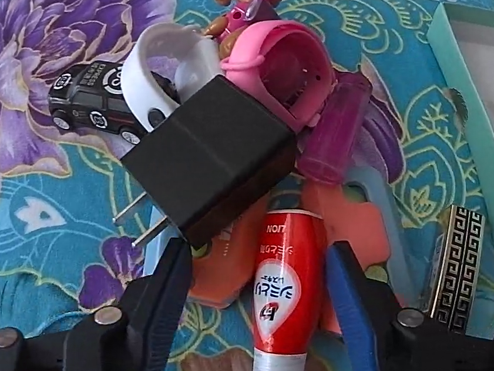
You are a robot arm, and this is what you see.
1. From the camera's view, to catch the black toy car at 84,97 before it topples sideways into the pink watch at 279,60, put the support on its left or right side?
right
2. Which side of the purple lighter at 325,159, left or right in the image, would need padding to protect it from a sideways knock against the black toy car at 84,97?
left
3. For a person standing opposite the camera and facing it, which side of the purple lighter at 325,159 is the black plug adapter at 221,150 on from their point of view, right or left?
right
